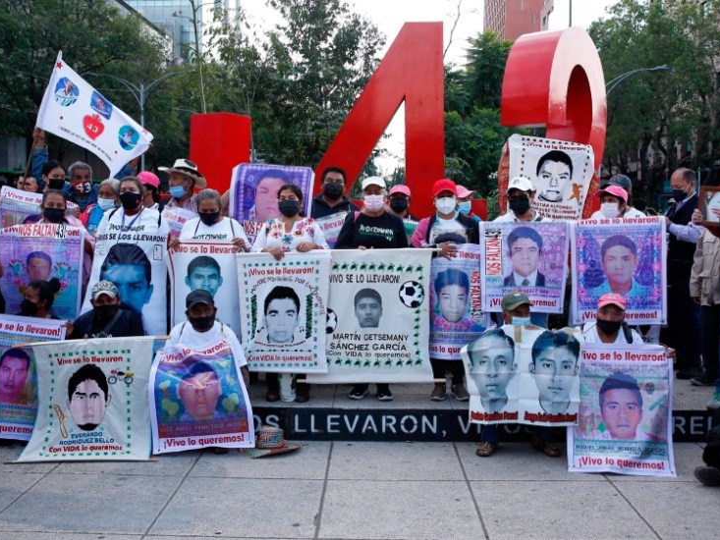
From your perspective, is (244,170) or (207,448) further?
(244,170)

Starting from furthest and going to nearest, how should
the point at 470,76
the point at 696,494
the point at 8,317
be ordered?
the point at 470,76
the point at 8,317
the point at 696,494

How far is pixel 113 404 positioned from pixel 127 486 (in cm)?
85

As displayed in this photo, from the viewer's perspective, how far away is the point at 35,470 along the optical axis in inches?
220

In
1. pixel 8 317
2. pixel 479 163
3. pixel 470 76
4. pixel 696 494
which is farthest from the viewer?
pixel 470 76

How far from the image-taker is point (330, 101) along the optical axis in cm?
1909

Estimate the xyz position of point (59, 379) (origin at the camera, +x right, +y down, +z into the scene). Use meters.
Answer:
(-2.27, 0.83, 5.95)

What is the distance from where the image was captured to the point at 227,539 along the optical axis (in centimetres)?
440

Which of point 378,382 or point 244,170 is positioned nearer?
point 378,382

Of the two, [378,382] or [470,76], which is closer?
[378,382]

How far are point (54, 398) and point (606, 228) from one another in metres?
4.74

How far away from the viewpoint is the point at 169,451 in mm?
5853

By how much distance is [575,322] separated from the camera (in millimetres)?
6924

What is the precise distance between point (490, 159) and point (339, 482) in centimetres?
1712

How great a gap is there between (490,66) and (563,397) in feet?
74.4

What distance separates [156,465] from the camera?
5.68m

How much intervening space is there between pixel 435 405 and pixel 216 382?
1.91 meters

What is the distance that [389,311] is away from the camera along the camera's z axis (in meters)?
6.98

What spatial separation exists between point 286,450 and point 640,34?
35.7 meters

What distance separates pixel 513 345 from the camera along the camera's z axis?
5918 mm

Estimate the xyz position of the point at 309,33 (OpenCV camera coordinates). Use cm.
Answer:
(-118, -557, 1863)

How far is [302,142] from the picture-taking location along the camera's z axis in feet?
62.5

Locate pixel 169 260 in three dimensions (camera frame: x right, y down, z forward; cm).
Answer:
(-172, -8, 711)
